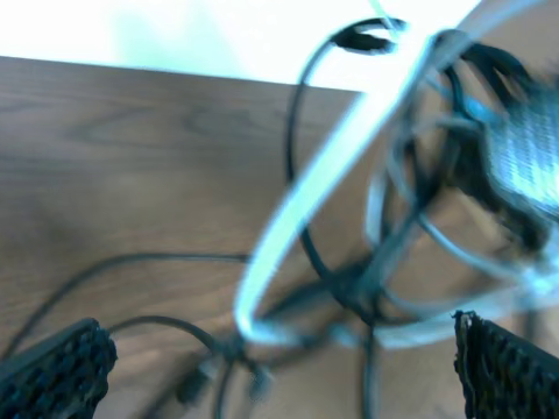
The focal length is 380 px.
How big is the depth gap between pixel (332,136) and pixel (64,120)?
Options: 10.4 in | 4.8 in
10.4 in
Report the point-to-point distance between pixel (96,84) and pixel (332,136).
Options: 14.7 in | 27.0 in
14.7 in
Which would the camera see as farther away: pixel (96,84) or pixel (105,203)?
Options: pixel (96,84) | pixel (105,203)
pixel (96,84)
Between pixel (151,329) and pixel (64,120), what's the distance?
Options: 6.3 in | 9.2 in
9.2 in
